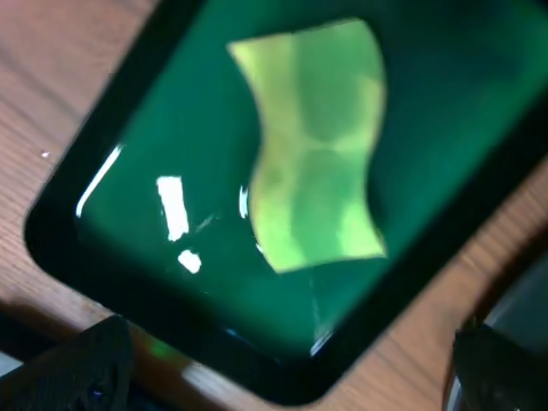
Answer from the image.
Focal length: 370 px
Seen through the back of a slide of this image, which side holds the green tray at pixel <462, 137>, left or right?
left

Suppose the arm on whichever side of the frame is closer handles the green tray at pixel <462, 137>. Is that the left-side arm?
no

